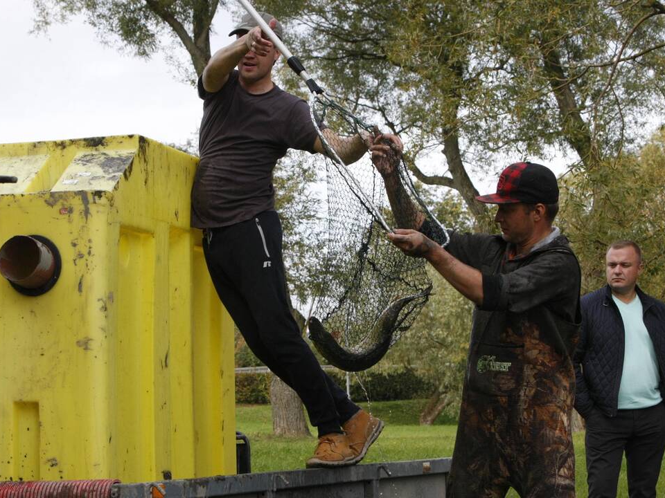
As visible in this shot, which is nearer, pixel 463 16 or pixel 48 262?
pixel 48 262

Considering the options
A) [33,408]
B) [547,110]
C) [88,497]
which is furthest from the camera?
[547,110]

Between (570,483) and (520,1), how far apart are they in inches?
295

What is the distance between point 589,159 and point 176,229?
7.19m

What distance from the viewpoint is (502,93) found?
11.3m

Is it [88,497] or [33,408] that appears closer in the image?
[88,497]

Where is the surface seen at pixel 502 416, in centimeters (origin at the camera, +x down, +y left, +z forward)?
(68, -69, 393)

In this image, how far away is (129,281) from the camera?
11.6 feet

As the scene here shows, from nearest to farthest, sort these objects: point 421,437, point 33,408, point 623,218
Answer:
point 33,408
point 623,218
point 421,437

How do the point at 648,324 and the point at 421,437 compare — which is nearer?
the point at 648,324

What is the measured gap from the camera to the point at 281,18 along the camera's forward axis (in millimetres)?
19061

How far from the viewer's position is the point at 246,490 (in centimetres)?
329

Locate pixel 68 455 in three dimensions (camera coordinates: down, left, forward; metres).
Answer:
(0.69, 0.87, 3.22)

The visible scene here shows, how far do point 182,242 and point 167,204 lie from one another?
8.5 inches

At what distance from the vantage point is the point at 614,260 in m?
6.41

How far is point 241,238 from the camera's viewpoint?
155 inches

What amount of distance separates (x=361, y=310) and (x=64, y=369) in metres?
1.65

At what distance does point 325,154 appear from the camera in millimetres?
4148

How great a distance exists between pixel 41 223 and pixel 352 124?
161cm

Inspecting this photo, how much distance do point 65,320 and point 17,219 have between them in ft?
1.29

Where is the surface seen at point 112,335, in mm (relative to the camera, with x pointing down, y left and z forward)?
(292, 739, 3262)

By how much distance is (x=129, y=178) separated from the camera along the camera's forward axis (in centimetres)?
346

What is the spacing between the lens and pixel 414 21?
1335cm
